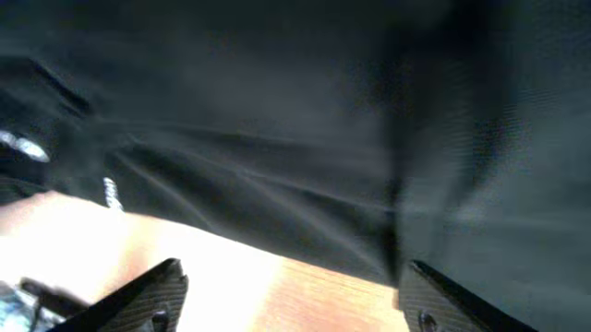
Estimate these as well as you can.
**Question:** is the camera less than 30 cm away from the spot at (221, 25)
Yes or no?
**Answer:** Yes.

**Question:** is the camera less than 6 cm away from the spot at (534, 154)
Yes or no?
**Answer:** No.

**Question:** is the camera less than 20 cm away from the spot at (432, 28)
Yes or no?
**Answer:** Yes.

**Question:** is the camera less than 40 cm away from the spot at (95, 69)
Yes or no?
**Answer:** Yes.

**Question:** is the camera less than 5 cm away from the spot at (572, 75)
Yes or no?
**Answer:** No.

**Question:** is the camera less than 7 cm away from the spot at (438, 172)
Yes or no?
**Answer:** No.

